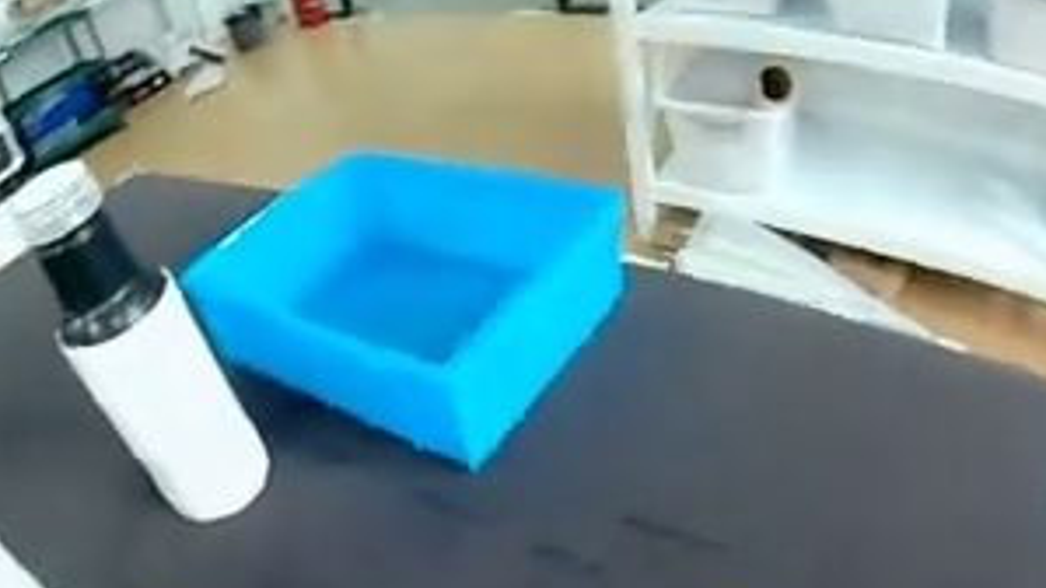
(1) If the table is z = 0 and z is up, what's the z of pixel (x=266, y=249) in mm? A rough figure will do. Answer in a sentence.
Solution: Its height is 53 mm.
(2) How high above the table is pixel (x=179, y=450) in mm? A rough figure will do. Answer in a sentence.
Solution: It's 55 mm up.
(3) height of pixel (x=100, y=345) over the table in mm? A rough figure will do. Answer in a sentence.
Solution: It's 127 mm up.
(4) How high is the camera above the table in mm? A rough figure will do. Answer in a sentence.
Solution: The camera is at 282 mm.
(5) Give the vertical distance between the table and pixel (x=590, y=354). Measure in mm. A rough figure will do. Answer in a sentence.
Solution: It's 0 mm up.
